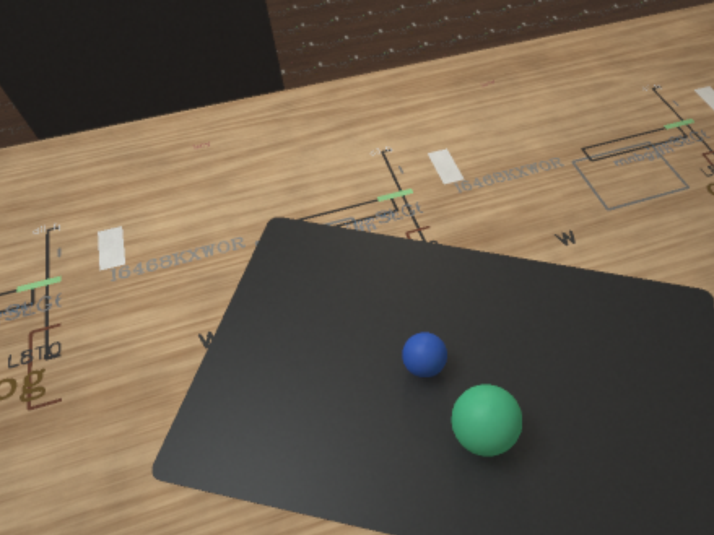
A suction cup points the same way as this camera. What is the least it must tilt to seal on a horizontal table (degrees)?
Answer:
37 deg
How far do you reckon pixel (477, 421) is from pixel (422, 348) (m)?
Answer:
0.08 metres
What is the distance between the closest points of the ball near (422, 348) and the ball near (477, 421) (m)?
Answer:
0.03 metres
